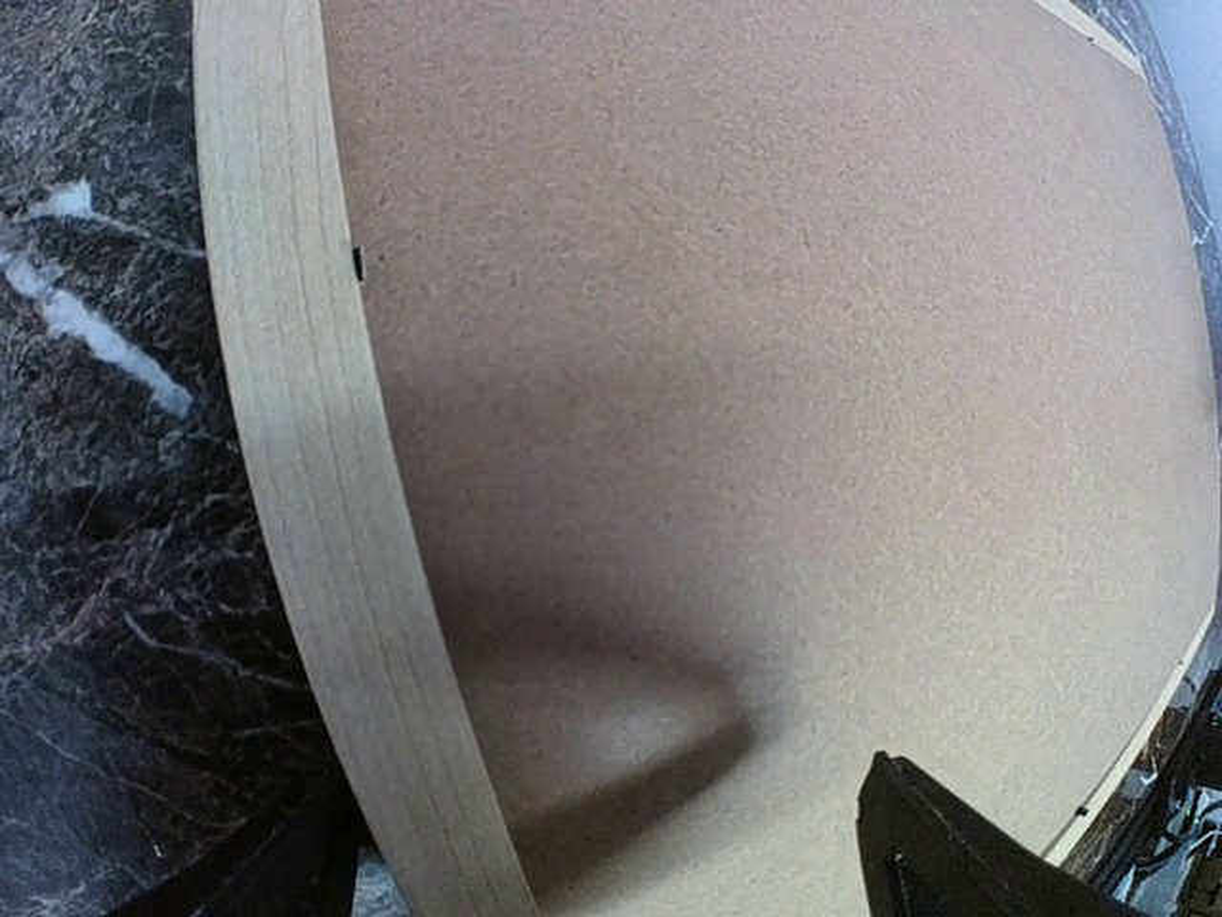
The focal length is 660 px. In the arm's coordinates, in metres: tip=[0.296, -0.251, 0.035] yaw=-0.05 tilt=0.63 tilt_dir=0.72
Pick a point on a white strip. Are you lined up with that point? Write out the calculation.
White strip: pixel (65, 316)
Spot straight below the gripper: (572, 774)
Error right in the picture ≈ -0.080 m
Error up in the picture ≈ 0.078 m
Picture right, in the arm's axes = (cos(yaw), sin(yaw)) = (cos(-0.05), sin(-0.05)) = (0.999, -0.050)
Picture up, in the arm's axes = (-sin(yaw), cos(yaw)) = (0.050, 0.999)
Move = error right × picture right + error up × picture up = -0.080 × (0.999, -0.050) + 0.078 × (0.050, 0.999) = (-0.076, 0.082) m
New position = tip + move = (0.296, -0.251) + (-0.076, 0.082) = (0.220, -0.169) m
Distance to move = √((-0.076)² + 0.082²) = 0.112 m
Lined up (within 0.02 m)? 0.112 ≥ 0.02, so no
